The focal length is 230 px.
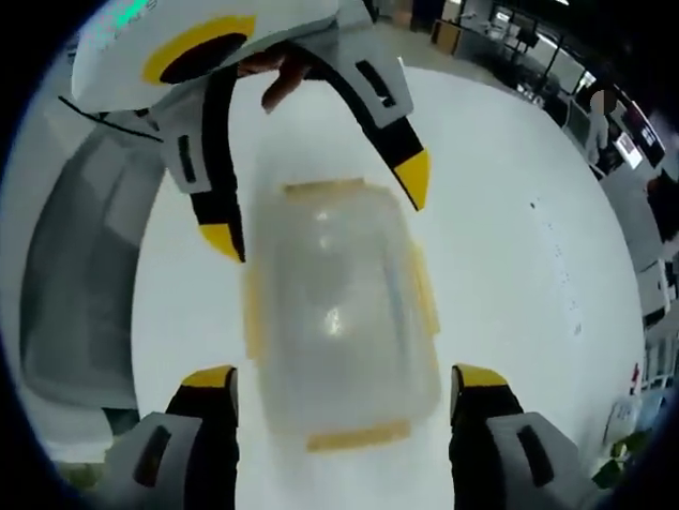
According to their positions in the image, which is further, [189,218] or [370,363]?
[189,218]

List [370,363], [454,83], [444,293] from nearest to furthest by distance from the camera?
[370,363], [444,293], [454,83]

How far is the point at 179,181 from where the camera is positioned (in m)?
0.100

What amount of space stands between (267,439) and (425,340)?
17.8 cm

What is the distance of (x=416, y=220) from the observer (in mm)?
240

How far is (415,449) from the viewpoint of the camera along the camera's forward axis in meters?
0.145

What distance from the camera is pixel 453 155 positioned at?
28.9 centimetres

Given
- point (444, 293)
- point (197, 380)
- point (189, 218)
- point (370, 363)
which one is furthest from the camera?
point (189, 218)

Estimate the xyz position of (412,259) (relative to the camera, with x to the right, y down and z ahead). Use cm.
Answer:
(7.4, 0.5, 22.1)

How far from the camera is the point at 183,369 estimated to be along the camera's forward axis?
172mm

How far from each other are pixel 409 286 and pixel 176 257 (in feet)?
0.874

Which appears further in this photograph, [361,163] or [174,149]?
[361,163]

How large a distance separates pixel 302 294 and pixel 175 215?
21.3 centimetres

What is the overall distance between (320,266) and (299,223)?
0.055 metres

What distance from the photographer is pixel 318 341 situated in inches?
7.50

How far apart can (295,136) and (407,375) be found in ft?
1.093

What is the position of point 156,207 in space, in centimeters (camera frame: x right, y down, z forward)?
(-27.5, -7.4, 25.4)

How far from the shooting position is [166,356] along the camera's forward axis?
0.578 feet

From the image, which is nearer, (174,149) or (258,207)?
(174,149)

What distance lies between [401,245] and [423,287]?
4.9cm

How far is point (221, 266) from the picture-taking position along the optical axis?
0.218 meters

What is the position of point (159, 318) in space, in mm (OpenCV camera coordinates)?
(-208, 71, 192)

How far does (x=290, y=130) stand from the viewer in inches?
12.03
